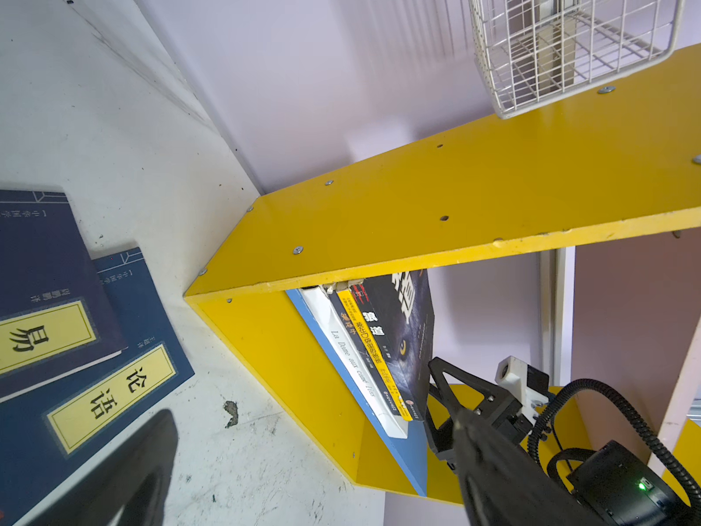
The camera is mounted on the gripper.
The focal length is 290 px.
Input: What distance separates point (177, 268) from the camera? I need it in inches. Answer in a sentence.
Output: Looking through the camera, point (177, 268) is about 12 inches away.
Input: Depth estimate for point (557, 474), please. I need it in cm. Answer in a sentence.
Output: Point (557, 474) appears at a camera distance of 37 centimetres.
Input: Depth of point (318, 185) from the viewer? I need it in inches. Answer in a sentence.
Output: Measured from the camera, point (318, 185) is 15 inches away.
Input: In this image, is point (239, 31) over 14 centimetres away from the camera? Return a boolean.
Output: true
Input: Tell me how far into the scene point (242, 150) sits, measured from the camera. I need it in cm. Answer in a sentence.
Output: Relative to the camera, point (242, 150) sits at a depth of 45 centimetres.
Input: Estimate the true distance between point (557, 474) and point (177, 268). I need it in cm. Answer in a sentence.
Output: Taking depth into account, point (557, 474) and point (177, 268) are 48 centimetres apart.
